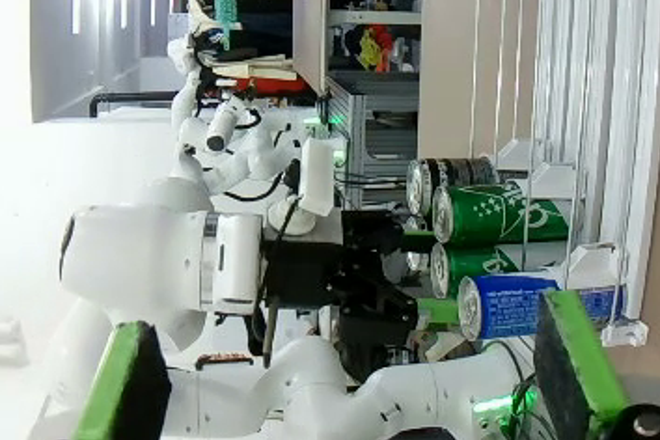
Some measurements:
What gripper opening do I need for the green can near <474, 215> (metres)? 0.050 m
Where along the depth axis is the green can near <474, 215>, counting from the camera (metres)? 0.573 m
